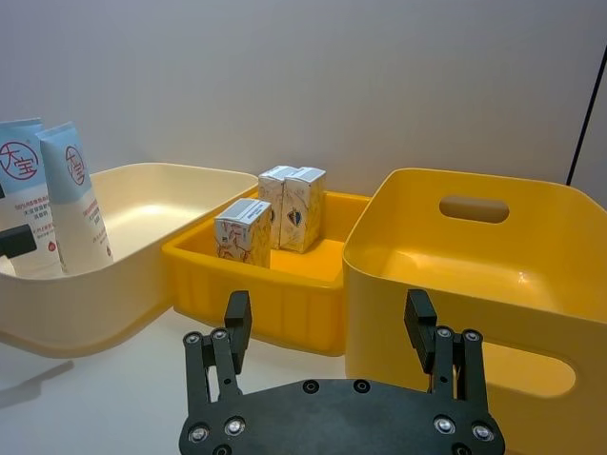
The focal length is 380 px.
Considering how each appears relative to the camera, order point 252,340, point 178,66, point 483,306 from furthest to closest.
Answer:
point 178,66
point 252,340
point 483,306

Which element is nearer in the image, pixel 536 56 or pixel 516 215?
pixel 536 56

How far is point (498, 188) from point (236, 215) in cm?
31.4

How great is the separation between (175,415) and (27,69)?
69.7 cm

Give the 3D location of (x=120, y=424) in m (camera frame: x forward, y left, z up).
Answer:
(0.262, 0.129, -0.139)

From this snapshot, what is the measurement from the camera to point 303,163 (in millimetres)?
539

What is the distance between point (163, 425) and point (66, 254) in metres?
0.202

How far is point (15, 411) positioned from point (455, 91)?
0.513 meters

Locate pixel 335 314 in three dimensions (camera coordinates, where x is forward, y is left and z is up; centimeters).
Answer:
(30.9, -2.7, -7.2)

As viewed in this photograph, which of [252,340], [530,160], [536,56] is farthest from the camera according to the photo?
[530,160]

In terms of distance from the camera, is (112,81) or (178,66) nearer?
(178,66)

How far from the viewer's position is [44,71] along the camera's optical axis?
2.130ft

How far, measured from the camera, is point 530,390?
12.04 inches

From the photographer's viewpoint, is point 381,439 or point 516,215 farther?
point 516,215

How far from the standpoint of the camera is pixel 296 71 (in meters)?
0.495

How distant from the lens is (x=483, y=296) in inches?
16.83

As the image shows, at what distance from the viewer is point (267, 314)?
33.1 cm

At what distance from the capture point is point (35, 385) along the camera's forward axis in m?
0.291

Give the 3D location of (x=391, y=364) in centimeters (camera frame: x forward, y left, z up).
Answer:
(23.6, -5.5, -8.7)

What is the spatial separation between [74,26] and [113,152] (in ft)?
0.665

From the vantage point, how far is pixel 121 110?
24.54 inches

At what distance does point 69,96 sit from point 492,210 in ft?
2.309

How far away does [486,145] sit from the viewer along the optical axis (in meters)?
0.444
